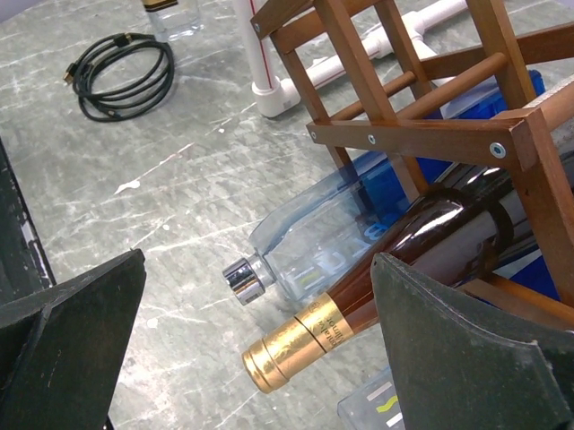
(1) Is the gripper's left side, from the camera's view, the side facing the dark wine bottle @ (x=421, y=236)?
Solution: No
(2) If the camera swivels sideways, in which direction, left or right, is the wine rack @ (x=421, y=139) lost before it is ever centred?
Solution: Left
(3) If the gripper must move toward the dark wine bottle @ (x=421, y=236), should it shift left or right in this view?
Solution: Right
